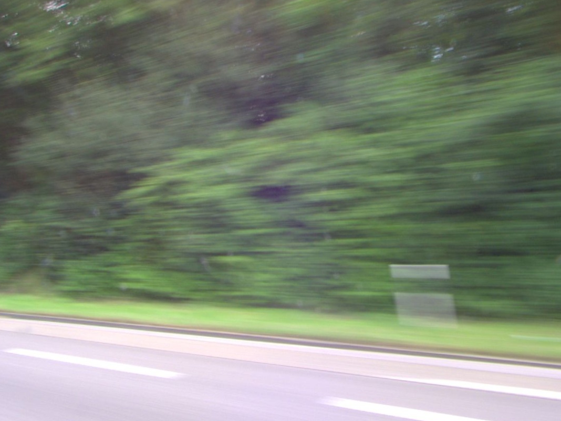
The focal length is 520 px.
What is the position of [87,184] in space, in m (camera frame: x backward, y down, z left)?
(-19.55, -0.91, 7.25)

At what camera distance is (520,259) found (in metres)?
9.88

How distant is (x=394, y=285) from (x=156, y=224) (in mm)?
7302

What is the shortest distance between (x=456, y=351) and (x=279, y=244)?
19.9ft

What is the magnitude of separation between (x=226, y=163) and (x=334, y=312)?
6.29 meters

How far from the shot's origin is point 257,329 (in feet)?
31.5

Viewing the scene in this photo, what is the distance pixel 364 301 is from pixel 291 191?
462 centimetres

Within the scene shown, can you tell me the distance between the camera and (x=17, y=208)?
2160 cm

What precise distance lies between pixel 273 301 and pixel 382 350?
4479mm

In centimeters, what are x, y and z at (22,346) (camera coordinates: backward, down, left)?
(-877, 226, 446)

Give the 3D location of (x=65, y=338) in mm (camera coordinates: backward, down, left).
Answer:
(-9598, 2316, 4052)

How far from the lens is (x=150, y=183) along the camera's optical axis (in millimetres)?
14013

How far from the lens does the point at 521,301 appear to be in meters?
9.59

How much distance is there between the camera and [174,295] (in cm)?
1399

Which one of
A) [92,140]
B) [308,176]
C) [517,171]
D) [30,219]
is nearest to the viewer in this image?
[517,171]

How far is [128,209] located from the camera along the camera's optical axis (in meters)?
16.2

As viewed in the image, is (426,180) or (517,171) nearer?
(517,171)

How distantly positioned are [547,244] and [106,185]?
1259 cm

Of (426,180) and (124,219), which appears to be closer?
(426,180)

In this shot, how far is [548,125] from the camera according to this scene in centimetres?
942

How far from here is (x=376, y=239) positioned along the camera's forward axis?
11419 millimetres

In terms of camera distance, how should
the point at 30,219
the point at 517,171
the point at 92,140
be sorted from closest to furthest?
the point at 517,171
the point at 92,140
the point at 30,219

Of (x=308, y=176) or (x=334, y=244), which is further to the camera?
(x=308, y=176)
